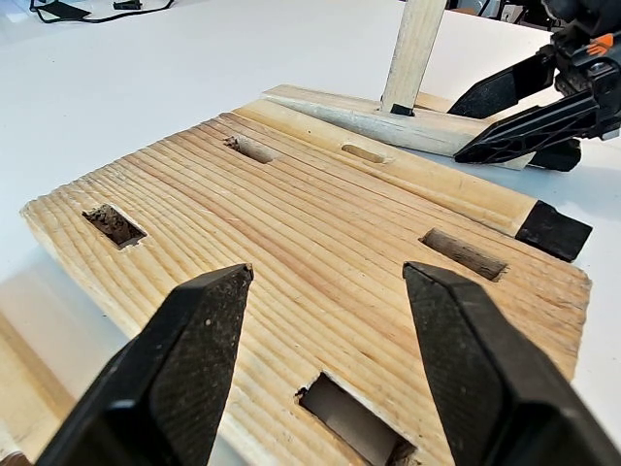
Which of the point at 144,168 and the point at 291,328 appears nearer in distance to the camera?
the point at 291,328

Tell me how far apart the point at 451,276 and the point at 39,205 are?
198 mm

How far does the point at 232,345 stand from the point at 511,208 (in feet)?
0.532

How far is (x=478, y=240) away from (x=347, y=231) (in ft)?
0.213

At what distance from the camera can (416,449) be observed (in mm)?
90

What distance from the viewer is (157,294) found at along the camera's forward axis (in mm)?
123

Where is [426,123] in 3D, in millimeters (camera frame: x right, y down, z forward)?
(81, -95, 218)

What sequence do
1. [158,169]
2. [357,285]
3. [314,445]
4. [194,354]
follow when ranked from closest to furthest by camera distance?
[194,354] → [314,445] → [357,285] → [158,169]

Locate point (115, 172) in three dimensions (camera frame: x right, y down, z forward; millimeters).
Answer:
(-119, -47, 173)

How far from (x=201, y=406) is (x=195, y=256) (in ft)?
0.271

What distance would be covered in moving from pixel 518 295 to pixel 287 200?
0.119 metres

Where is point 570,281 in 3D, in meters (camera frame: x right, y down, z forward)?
(0.113, 0.013, 0.131)

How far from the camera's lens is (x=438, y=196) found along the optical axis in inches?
6.72

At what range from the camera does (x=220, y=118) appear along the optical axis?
22.0 centimetres

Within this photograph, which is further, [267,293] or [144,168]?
[144,168]

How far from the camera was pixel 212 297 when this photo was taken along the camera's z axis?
0.072 meters

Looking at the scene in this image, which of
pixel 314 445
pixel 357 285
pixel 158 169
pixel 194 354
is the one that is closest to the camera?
pixel 194 354

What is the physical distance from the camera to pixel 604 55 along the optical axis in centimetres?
16.6

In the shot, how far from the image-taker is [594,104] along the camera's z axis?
0.558ft

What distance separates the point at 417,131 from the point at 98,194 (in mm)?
212

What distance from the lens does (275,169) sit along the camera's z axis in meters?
0.182

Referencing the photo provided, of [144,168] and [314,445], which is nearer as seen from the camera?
[314,445]

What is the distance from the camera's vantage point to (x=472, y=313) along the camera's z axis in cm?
6.3
